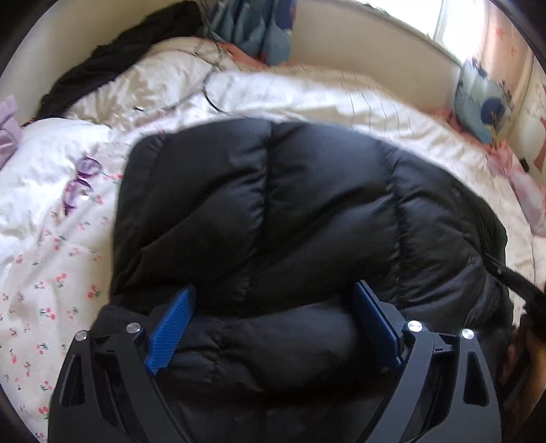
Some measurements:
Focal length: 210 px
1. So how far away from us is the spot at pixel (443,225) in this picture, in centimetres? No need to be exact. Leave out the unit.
12
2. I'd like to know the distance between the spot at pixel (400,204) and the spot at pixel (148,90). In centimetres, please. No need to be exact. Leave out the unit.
57
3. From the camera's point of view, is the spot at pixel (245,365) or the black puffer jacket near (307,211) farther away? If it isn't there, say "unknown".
black puffer jacket near (307,211)
